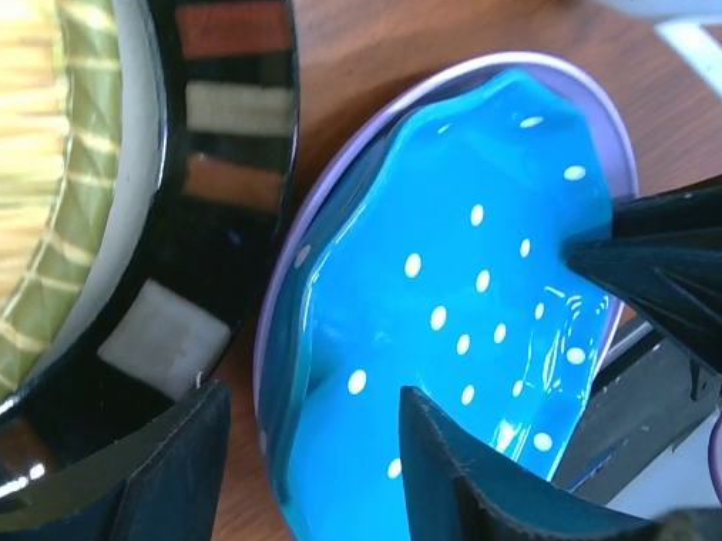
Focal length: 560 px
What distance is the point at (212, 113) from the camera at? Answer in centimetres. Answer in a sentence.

The range from the camera to the point at (212, 113) is 14.1 cm.

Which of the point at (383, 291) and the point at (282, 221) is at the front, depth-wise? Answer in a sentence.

Of the point at (383, 291) and the point at (282, 221), the one in front from the camera's view is the point at (282, 221).

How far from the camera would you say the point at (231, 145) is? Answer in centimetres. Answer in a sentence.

Seen from the camera, the point at (231, 145) lies at a depth of 14.4 cm.

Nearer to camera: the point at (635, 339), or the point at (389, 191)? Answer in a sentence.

Depth-wise, of the point at (635, 339) and the point at (389, 191), the nearer is the point at (389, 191).

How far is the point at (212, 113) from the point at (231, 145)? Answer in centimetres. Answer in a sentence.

A string stretched from the point at (212, 113) to the point at (231, 145) would measure 0.9 cm.

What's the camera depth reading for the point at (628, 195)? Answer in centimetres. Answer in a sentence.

The image puts the point at (628, 195) at a depth of 25.0 cm.

